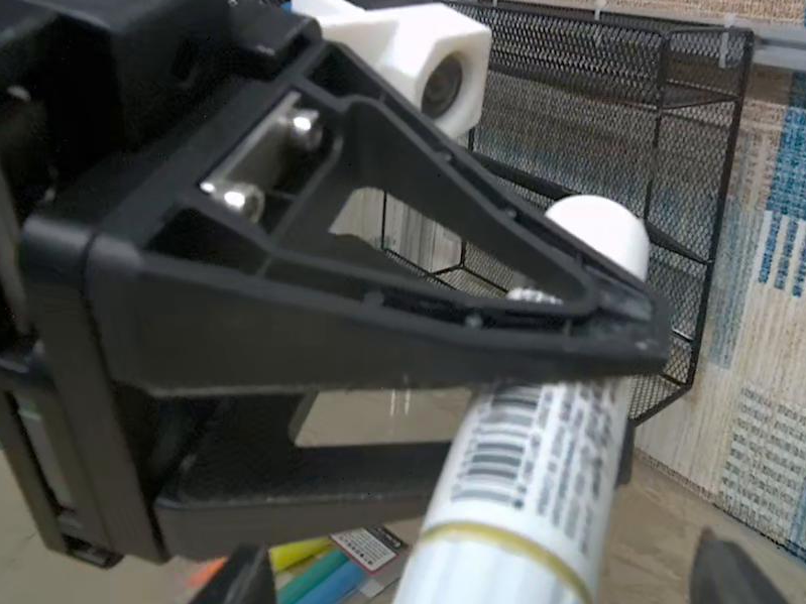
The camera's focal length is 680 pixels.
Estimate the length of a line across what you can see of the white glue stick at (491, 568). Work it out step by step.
Real span ≈ 2.3 cm
Edge pixels: (413, 555), (595, 587)
Apparent span = √((595 − 413)² + (587 − 555)²) = 185 px
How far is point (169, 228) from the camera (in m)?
0.089
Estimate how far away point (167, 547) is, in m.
0.112
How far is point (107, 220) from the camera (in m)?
0.085
